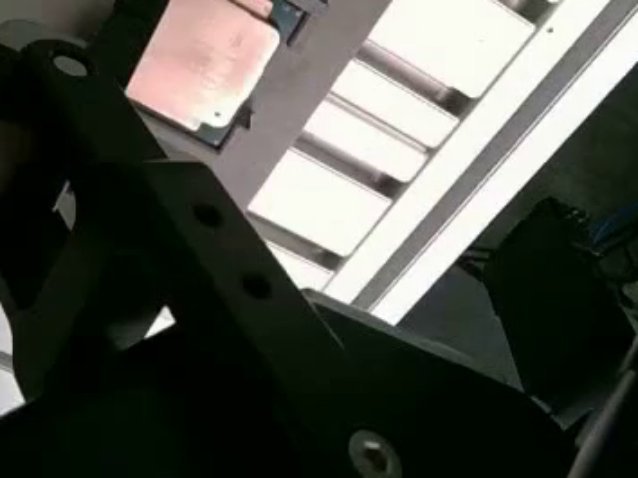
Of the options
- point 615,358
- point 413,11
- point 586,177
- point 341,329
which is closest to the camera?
point 341,329

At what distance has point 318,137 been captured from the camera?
0.301 meters

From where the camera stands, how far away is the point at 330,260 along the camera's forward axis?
34.4cm

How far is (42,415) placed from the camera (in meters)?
0.063

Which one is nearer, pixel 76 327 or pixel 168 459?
pixel 168 459

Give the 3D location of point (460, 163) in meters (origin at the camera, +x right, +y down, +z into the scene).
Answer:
(0.061, -0.033, 0.308)

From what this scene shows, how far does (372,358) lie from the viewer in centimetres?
8.7

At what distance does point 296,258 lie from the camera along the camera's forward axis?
1.114ft

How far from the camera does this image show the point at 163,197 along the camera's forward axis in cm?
8.2

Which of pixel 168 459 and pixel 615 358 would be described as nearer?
pixel 168 459

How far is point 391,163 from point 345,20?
0.071 m

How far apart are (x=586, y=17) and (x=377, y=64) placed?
0.267 ft

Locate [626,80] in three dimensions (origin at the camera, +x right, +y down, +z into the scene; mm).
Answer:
(524, -270, 1207)

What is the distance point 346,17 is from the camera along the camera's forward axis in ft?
0.854

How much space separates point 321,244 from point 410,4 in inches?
4.72

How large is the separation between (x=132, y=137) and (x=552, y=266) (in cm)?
8.1

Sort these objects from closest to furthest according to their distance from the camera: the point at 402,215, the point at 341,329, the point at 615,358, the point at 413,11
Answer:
the point at 341,329 → the point at 615,358 → the point at 413,11 → the point at 402,215

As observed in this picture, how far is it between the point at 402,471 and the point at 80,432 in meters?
0.028

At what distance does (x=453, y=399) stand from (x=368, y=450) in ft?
0.075

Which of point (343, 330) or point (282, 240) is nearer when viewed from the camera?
point (343, 330)

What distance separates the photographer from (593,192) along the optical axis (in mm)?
1346

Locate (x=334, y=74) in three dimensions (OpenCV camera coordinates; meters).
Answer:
(0.006, -0.064, 0.276)

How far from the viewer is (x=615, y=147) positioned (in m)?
1.287
